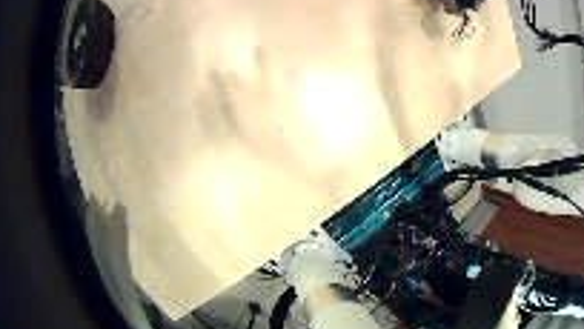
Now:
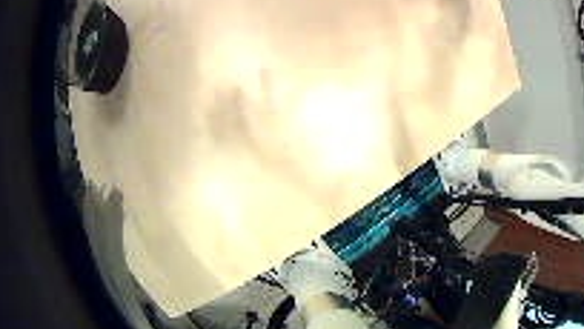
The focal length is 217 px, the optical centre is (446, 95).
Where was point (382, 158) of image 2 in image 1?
[381, 141]
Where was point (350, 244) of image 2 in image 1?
[350, 231]
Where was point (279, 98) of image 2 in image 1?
[269, 82]
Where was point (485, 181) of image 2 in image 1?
[488, 163]
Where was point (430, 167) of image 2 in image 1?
[431, 149]
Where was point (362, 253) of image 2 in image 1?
[362, 239]
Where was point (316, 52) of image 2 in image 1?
[307, 32]
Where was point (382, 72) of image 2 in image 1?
[378, 51]
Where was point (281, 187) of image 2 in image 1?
[277, 176]
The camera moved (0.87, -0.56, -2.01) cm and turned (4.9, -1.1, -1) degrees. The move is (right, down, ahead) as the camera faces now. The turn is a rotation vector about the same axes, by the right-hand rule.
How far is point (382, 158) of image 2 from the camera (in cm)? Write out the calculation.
Same point in image 1: (381, 141)
Lens distortion: small
Corrected for the turn = (381, 141) rotated by (-4.9, 1.1, 1) degrees = (383, 159)
Parallax in x = 383 − 382 = 1 px, too small to triangulate
Depth ≈ 40.5 cm
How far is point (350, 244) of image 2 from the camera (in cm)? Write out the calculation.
Same point in image 1: (350, 231)
Lens distortion: too large to triangulate
Depth ≈ 38.6 cm
